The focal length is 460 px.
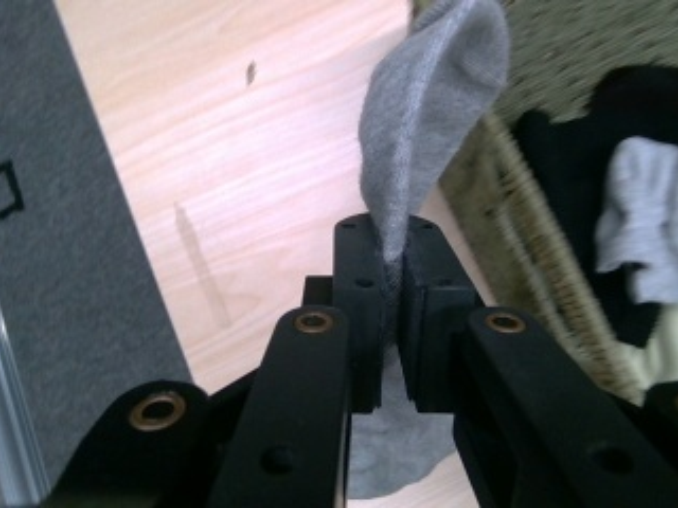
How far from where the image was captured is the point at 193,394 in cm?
6.4

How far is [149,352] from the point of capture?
0.974 metres

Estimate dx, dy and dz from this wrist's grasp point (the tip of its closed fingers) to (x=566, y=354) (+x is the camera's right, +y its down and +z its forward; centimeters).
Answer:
(2.1, 1.3, -4.4)

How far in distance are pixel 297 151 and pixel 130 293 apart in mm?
817

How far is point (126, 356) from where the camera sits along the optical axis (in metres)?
0.979

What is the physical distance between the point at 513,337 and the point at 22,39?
1.376m

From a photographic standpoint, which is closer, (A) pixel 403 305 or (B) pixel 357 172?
(A) pixel 403 305

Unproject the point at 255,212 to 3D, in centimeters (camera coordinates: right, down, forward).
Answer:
(-5.5, -2.7, 30.6)

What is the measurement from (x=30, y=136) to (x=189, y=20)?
947 millimetres

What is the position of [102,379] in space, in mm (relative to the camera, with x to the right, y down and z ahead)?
(-497, 266, 979)

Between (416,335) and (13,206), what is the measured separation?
121.9cm

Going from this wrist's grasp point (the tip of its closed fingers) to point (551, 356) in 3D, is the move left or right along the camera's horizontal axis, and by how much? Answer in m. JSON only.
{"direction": "right", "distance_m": 0.019}

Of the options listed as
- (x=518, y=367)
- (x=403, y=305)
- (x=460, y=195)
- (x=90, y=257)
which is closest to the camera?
(x=518, y=367)

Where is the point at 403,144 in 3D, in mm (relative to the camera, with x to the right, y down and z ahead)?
(14, -23, 96)

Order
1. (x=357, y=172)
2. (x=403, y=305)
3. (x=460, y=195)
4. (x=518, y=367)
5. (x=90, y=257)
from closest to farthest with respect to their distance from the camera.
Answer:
(x=518, y=367)
(x=403, y=305)
(x=460, y=195)
(x=357, y=172)
(x=90, y=257)

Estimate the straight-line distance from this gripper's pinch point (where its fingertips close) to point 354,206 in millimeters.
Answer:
191

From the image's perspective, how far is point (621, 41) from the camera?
288 mm

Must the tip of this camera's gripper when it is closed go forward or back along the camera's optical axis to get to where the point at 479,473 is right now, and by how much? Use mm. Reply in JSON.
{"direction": "back", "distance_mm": 37}

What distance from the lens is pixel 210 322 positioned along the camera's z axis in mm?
301

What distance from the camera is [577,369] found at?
64 millimetres

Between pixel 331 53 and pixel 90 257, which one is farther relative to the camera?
pixel 90 257

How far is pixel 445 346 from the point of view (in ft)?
0.281

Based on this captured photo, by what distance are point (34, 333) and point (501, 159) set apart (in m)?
1.121

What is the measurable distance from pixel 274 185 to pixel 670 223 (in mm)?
227

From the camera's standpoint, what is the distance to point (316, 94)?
31.1 cm

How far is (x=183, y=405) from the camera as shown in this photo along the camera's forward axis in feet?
0.203

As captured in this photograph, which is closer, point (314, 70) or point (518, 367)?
point (518, 367)
